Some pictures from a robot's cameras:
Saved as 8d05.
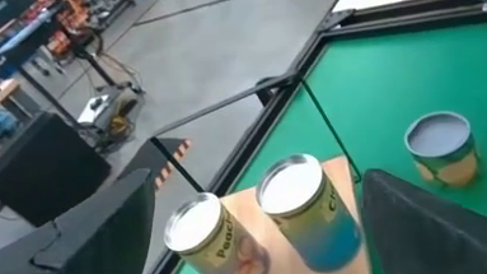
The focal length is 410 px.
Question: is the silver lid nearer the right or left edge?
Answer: right

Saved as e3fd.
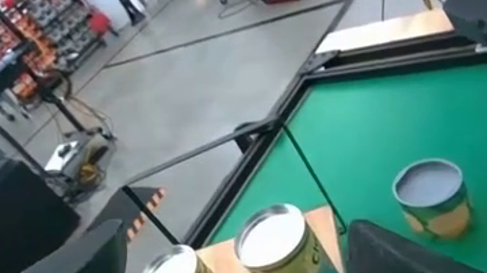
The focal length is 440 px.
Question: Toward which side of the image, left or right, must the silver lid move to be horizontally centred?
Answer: left

